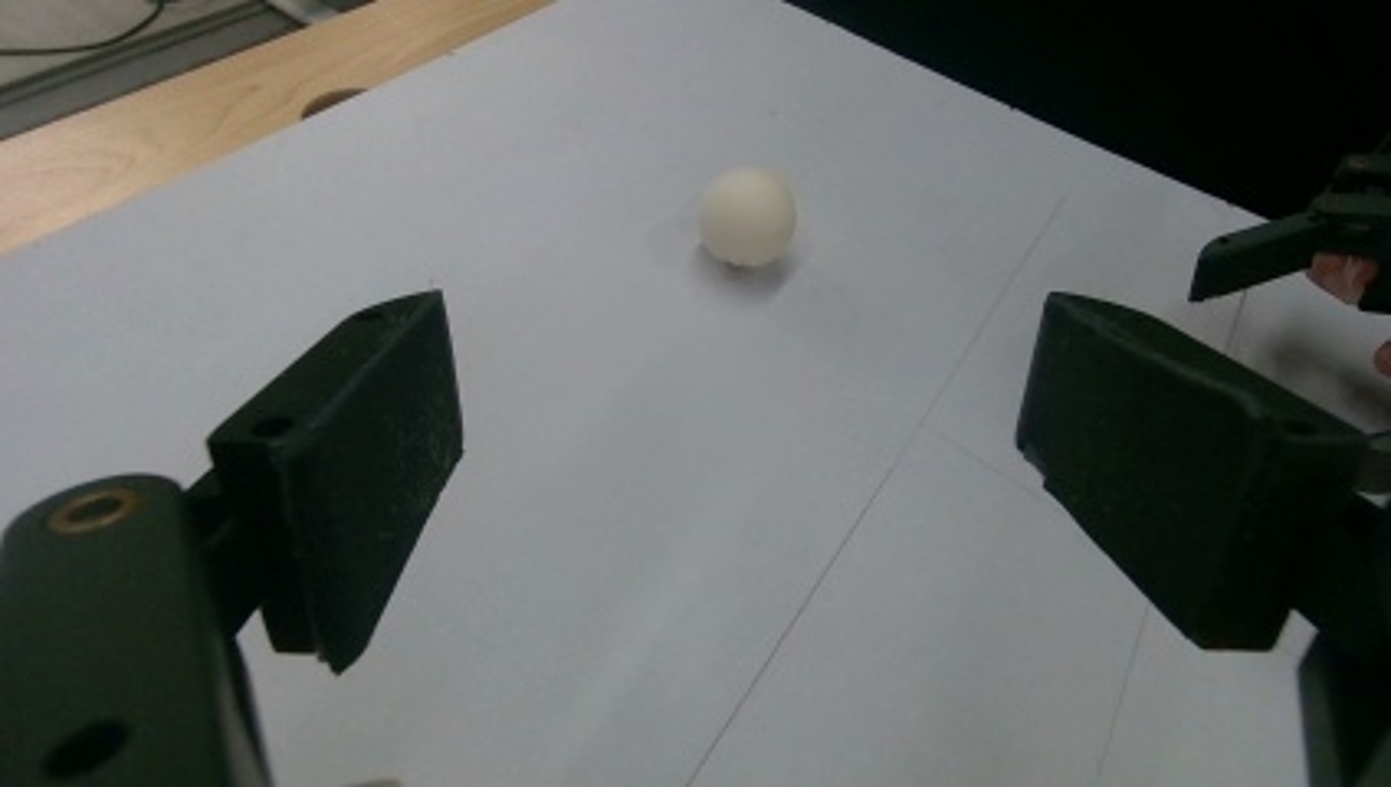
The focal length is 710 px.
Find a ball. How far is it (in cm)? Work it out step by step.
Position in the image: (749, 214)
Edge pixels: (746, 168), (746, 267)
Span in the image = 267 - 168 = 99 px
Real span ~ 3.8 cm
Distance from the camera = focal length * real span / span in the image = 710 * 3.8 / 99 = 27.3 cm
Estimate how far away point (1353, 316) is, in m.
0.34
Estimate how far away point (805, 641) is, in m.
0.21
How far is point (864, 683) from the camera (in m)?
0.20
